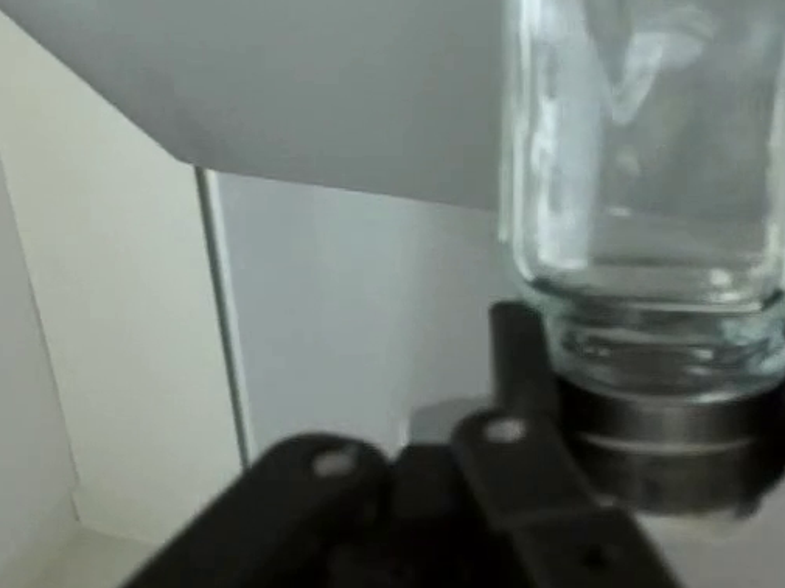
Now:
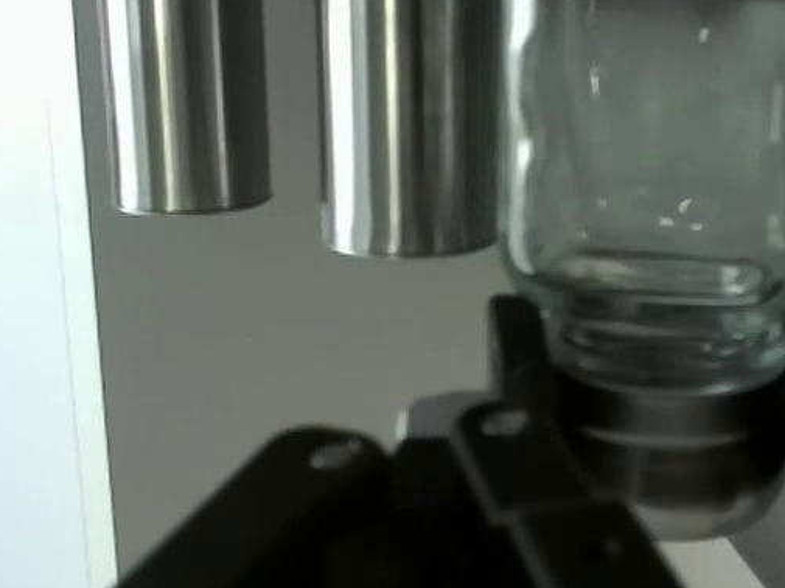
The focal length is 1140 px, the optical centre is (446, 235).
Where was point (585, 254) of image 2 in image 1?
moved
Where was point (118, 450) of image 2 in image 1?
out of view
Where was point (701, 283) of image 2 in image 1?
moved
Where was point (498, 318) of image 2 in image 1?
on the gripper
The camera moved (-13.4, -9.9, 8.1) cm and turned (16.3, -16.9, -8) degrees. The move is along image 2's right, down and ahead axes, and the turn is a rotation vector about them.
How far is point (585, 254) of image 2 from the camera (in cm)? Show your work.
In image 1: it moved, so can't triangulate
Depth ≈ 15.6 cm
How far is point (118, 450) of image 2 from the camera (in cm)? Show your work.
In image 1: out of view, so can't triangulate
Depth ≈ 44.6 cm
